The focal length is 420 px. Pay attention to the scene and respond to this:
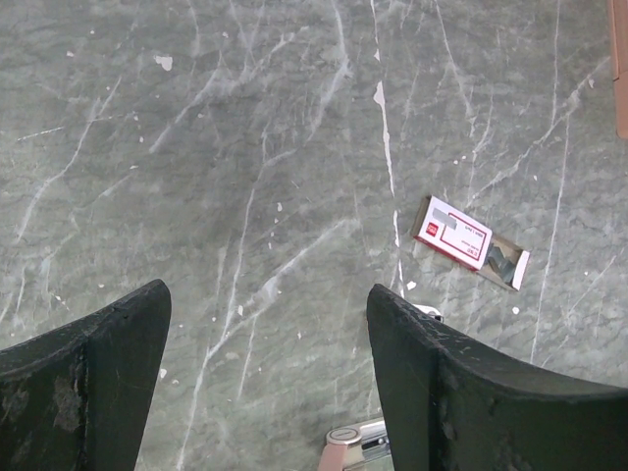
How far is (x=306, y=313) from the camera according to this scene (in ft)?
1.057

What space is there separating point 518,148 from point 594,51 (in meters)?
0.168

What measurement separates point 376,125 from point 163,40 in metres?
0.181

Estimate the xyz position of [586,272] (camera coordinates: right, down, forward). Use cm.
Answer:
(26.8, 3.6, 43.5)

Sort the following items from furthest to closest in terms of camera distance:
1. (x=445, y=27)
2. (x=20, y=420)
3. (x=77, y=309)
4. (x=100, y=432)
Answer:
(x=445, y=27), (x=77, y=309), (x=100, y=432), (x=20, y=420)

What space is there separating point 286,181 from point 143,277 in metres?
0.127

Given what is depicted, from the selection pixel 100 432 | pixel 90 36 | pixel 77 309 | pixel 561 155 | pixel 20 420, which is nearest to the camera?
pixel 20 420

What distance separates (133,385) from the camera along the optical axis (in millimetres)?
110

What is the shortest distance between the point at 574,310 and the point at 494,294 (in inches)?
3.86

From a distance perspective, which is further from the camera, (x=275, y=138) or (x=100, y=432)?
(x=275, y=138)

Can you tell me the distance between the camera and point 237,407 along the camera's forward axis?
29.5cm

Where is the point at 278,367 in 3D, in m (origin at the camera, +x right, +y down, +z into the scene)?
(-0.027, 0.097, 0.309)

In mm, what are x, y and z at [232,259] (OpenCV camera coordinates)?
(-60, 17, 306)

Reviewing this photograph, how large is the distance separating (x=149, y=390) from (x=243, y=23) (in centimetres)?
29.8

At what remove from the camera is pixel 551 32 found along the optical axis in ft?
1.500

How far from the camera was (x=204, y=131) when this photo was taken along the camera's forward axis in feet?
1.013

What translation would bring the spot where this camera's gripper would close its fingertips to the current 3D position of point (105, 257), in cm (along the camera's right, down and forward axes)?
(-12.3, -0.4, 12.6)

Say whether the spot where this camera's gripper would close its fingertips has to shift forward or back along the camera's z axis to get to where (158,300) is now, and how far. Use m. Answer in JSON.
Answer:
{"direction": "back", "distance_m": 0.018}

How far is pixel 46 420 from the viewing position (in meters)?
0.068

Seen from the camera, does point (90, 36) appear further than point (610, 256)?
No

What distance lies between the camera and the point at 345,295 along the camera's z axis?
336 mm

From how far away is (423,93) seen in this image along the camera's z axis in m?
0.387

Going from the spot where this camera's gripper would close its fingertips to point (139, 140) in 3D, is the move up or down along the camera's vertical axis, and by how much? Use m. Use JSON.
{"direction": "up", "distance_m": 0.085}

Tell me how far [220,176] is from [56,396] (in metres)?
0.250

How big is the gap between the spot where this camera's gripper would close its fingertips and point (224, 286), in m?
0.161

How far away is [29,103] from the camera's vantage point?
26.7 cm

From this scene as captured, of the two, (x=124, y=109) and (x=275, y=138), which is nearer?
(x=124, y=109)
